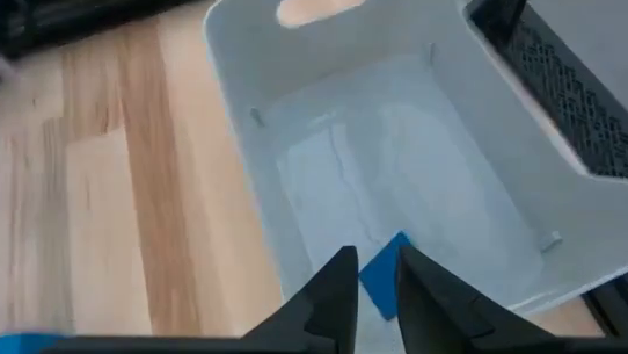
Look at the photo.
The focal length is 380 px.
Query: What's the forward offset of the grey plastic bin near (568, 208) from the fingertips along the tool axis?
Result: 7 centimetres
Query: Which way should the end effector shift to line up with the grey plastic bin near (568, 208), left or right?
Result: right
